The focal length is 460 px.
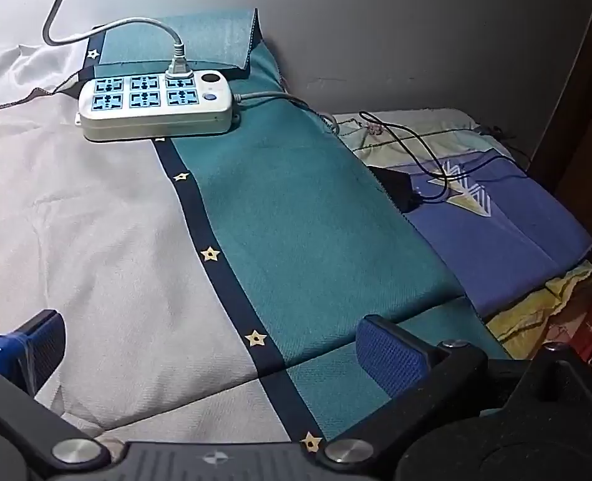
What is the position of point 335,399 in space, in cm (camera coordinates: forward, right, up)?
(30.5, 3.0, -10.8)

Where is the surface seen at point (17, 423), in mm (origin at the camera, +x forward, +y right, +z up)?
(58, -41, -29)

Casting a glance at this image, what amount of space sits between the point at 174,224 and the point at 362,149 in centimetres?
41.4

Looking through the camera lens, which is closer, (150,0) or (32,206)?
(32,206)

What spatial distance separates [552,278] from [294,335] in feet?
1.382

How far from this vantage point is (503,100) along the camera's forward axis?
1034mm

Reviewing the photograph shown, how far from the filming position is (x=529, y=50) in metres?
0.958

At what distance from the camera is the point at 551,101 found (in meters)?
1.140

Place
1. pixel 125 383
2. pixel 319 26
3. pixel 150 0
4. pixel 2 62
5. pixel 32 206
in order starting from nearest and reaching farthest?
1. pixel 125 383
2. pixel 32 206
3. pixel 2 62
4. pixel 150 0
5. pixel 319 26

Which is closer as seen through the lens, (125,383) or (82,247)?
(125,383)

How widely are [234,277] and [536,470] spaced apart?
32.2 centimetres

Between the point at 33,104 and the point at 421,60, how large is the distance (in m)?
0.692

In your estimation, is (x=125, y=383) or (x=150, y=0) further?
(x=150, y=0)

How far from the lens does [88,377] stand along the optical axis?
279mm

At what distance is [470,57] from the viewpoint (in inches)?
34.83

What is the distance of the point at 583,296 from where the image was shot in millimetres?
564

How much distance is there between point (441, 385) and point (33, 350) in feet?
0.304

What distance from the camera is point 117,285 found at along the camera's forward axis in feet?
1.102

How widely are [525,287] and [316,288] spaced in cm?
33.0

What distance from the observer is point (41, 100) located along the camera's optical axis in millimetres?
485

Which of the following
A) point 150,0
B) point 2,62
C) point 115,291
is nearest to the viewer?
point 115,291

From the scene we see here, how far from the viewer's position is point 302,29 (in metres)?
0.686

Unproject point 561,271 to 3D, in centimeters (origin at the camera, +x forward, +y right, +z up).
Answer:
(57.0, 37.1, -4.9)
